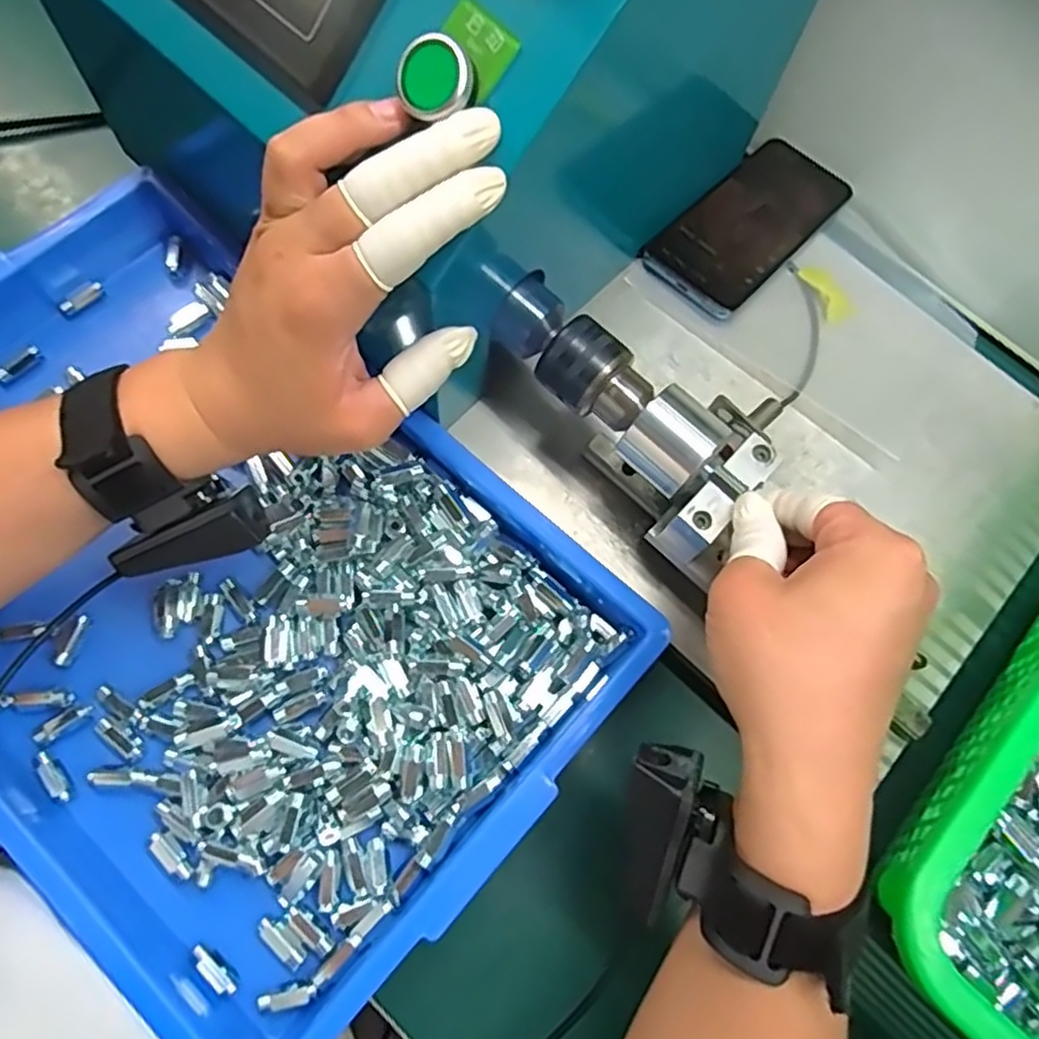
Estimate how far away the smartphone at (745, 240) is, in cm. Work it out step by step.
Edge pixels: (678, 290), (813, 160)
True size parallel to the image plane ≈ 12.5 cm
Size in the image = sqrt((813 - 678)^2 + (290 - 160)^2) = 187 px
Focal length ≈ 710 px
Depth = focal length * true size / size in the image = 710 * 12.5 / 187 = 47.5 cm
